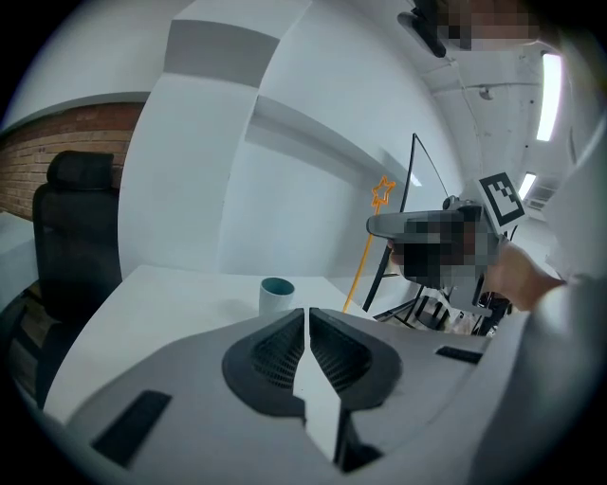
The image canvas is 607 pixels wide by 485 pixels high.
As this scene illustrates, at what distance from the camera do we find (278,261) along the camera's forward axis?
31.04 inches

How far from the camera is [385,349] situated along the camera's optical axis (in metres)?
0.049

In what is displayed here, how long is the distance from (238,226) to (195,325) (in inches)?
19.00

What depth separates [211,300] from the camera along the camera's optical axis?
13.37 inches

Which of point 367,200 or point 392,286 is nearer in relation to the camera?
point 367,200

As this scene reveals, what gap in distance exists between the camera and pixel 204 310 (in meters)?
0.297

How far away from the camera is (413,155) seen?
2.068 feet

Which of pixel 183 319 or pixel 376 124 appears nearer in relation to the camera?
pixel 183 319

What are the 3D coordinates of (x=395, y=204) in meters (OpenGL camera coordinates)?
(0.783, 0.319, -1.105)

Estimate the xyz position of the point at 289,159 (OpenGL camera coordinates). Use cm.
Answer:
(-7.6, 41.2, -66.6)

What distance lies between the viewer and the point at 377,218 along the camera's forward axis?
0.163 meters

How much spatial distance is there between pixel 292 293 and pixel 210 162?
47.4 centimetres

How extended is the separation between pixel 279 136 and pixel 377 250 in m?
1.123

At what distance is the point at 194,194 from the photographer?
0.391 meters

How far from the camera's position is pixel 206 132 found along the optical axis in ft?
1.138

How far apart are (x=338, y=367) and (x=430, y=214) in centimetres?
15.7

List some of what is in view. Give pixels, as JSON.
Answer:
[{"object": "black office chair", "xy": [81, 237]}, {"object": "stick", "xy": [366, 250]}, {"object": "cup", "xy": [277, 293]}]

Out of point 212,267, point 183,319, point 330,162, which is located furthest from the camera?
point 330,162
